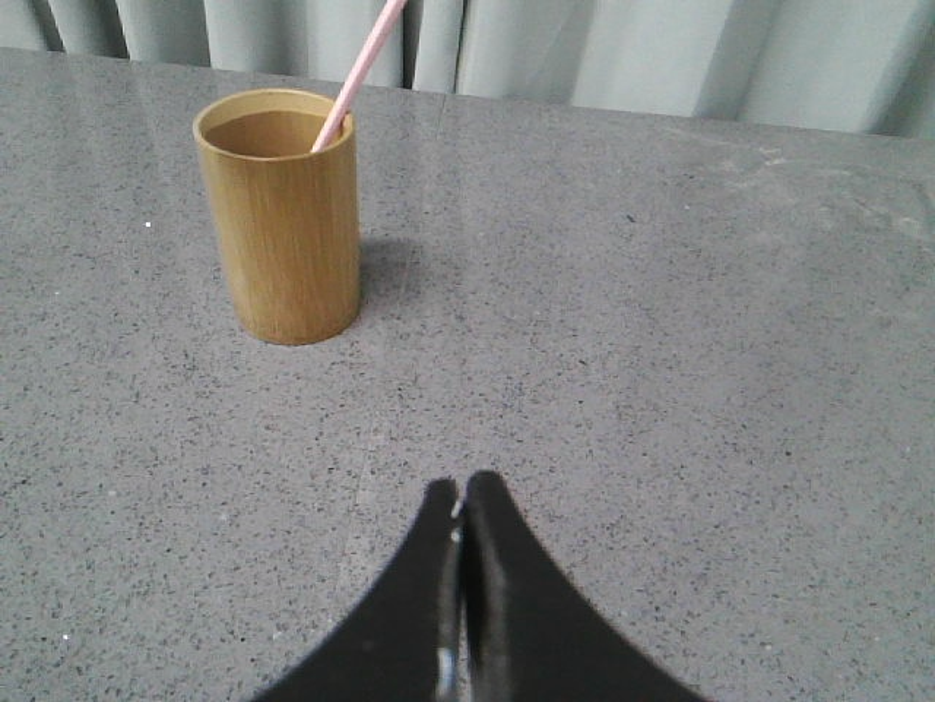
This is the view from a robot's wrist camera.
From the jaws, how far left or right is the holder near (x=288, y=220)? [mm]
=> Something like 96mm to the left.
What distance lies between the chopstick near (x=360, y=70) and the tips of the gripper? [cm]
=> Roughly 32.4cm.
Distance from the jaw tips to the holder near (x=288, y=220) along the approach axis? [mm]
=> Around 273mm forward.
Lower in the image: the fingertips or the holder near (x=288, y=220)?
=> In the image, the fingertips appear lower than the holder near (x=288, y=220).
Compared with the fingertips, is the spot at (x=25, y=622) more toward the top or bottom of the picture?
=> The spot at (x=25, y=622) is nearer the bottom of the picture than the fingertips.
